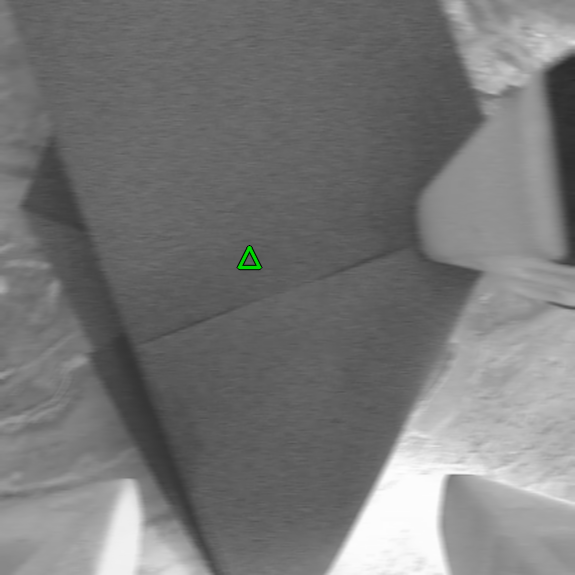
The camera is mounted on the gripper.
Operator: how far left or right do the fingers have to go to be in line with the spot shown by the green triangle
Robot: Left: 9 millimeters.
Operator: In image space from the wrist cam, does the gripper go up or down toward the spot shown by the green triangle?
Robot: Up.
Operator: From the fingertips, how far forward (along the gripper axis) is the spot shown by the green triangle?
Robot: Approximately 47 millimeters.
